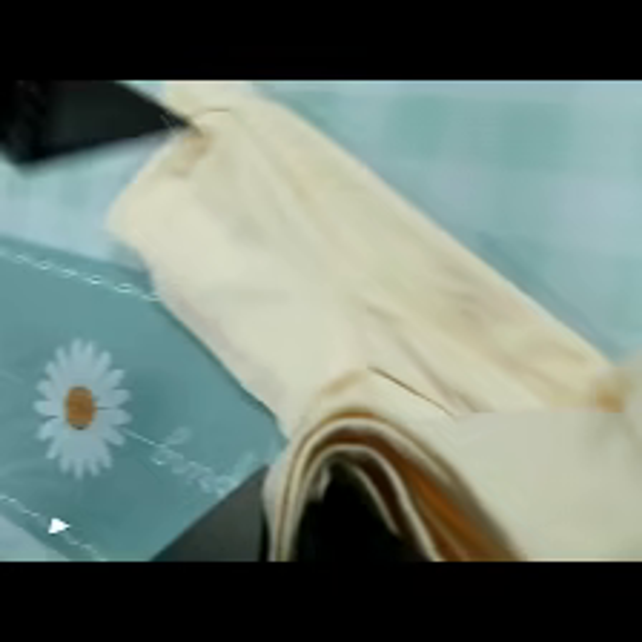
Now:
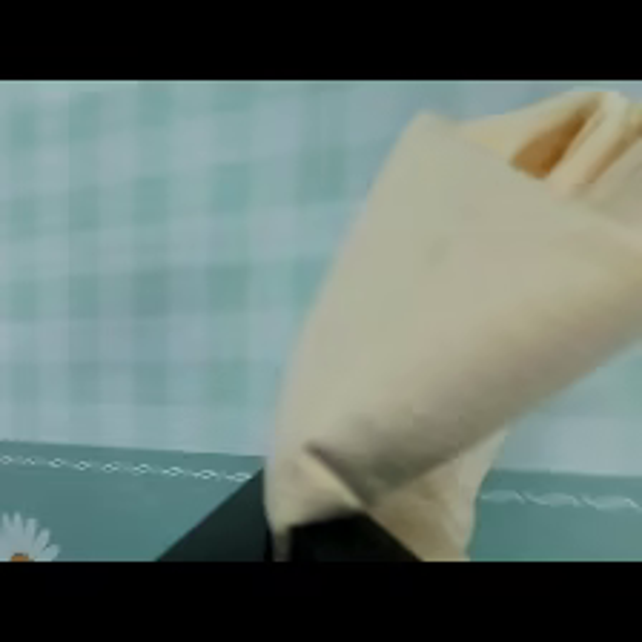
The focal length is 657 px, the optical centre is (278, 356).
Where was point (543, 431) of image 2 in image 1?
out of view
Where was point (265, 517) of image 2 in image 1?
on the gripper
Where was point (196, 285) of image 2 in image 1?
[352, 119]
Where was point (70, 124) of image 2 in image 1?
out of view
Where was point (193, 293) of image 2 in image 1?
[345, 128]
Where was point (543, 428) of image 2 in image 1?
out of view
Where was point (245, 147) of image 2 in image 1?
out of view
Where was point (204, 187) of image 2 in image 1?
out of view
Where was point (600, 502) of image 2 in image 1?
out of view
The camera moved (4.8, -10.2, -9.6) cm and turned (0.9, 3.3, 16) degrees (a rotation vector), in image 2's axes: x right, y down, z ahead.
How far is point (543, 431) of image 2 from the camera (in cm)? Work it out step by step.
Match in image 1: out of view, so can't triangulate
Depth ≈ 43.9 cm
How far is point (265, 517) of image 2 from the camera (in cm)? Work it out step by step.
Match in image 1: it moves with the camera, so can't triangulate
Depth ≈ 15.9 cm
